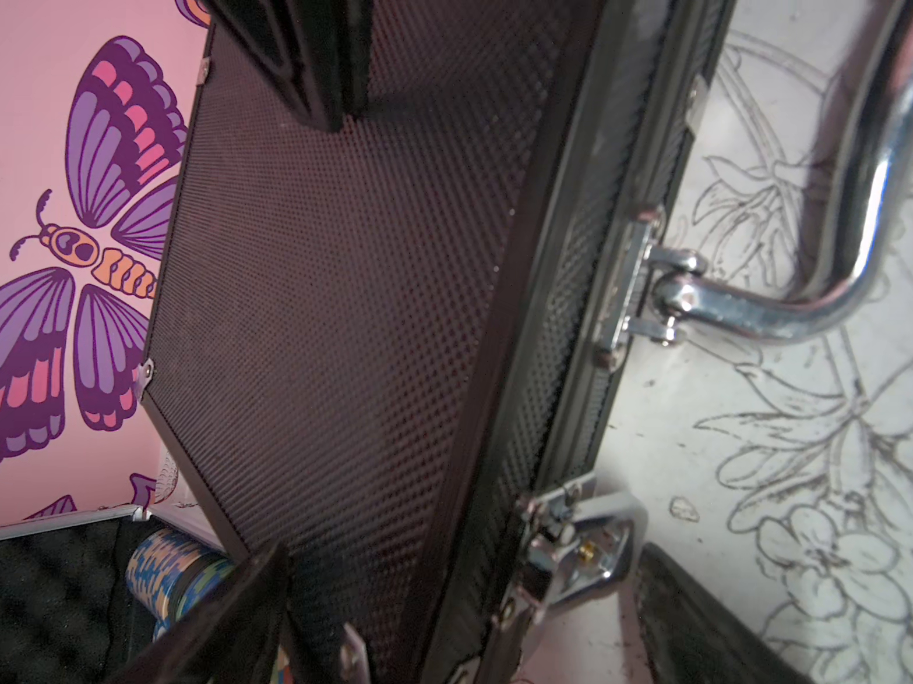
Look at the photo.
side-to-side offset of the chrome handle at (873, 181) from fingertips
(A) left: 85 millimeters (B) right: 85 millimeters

B

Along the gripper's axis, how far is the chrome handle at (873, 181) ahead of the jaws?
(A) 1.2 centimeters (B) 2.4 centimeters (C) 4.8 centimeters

B

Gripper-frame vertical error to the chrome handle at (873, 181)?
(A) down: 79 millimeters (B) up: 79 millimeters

B

